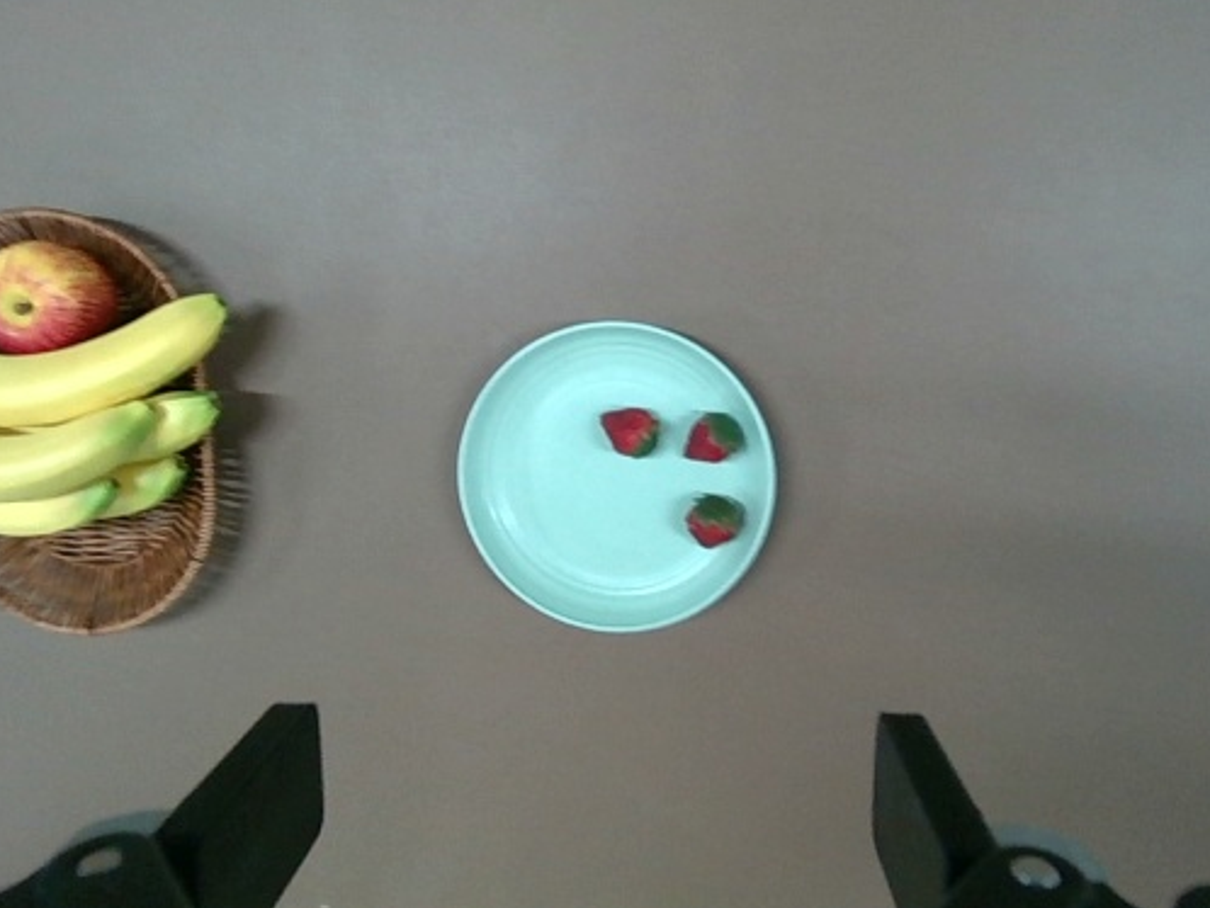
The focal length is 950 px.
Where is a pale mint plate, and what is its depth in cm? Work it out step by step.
Position in the image: (572, 523)
Edge pixels: (460, 475), (776, 475)
Size in pixels = 776 - 460 = 316 px
True size ~ 20.0 cm
Distance from the camera = focal length * true size / size in pixels = 950 * 20.0 / 316 = 60.1 cm
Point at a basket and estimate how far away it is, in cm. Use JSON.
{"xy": [103, 576], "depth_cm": 64.4}
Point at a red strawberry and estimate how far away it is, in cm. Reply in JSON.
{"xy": [632, 430], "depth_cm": 58.2}
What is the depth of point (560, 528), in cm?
62.1
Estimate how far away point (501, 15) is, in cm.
57.9
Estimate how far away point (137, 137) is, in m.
0.607
